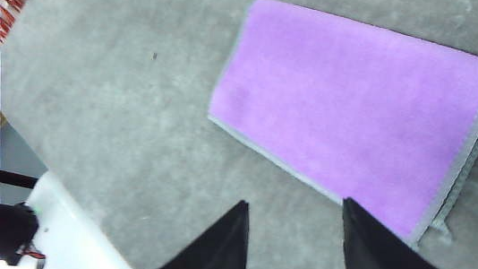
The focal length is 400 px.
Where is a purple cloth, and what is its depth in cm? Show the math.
Location: (372, 113)
Endpoints: (307, 182), (392, 31)
Size in pixels = √((392 − 307)² + (182 − 31)²) = 173 px
Physical size ≈ 12.7 cm
Depth = focal length × physical size / size in pixels = 400 × 12.7 / 173 = 29.4 cm
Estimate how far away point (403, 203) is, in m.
0.256
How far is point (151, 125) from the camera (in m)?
0.432
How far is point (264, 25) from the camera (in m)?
0.360
